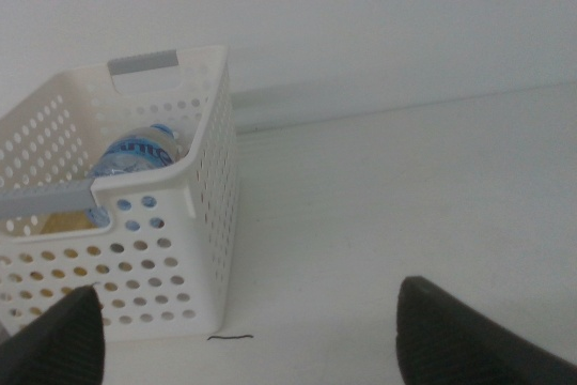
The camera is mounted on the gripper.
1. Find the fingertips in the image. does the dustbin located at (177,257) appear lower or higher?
higher
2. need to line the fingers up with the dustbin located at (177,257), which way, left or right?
left
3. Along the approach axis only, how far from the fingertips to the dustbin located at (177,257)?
147 millimetres
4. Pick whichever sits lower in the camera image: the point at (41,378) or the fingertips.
the point at (41,378)
